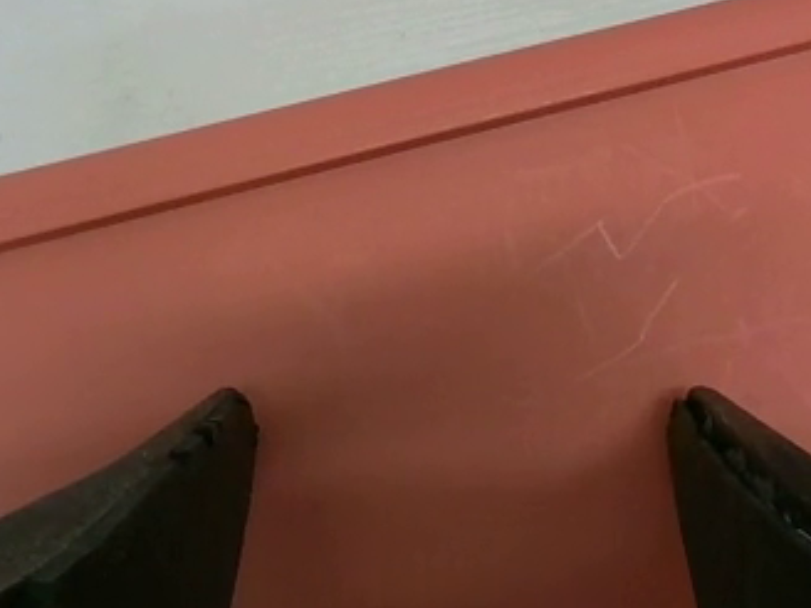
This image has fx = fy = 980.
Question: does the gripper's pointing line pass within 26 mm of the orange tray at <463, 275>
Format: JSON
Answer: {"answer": true}

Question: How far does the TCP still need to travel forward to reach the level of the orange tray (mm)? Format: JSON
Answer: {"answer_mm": 17}

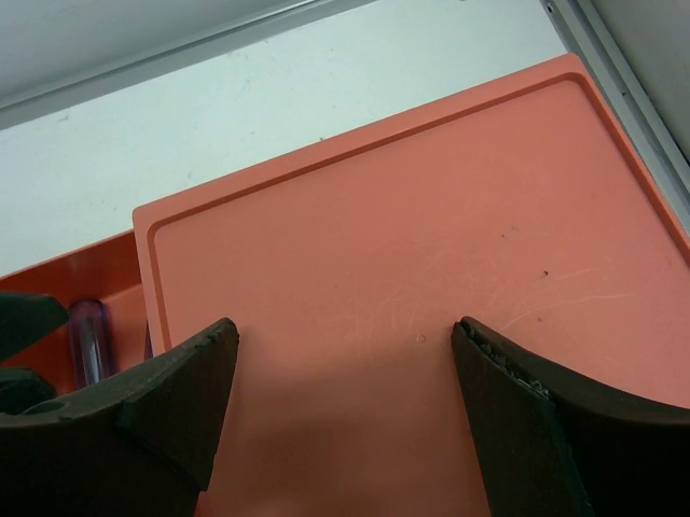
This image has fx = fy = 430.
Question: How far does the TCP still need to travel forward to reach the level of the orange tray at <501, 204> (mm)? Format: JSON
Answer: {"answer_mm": 40}

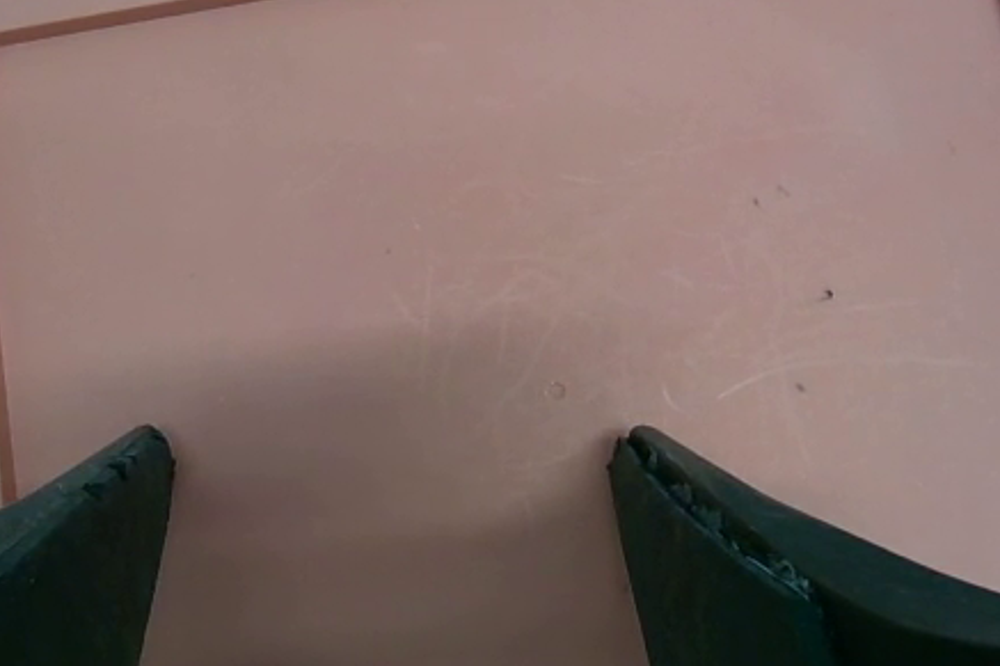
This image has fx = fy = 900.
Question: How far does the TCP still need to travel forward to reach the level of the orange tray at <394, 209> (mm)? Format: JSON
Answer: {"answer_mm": 34}

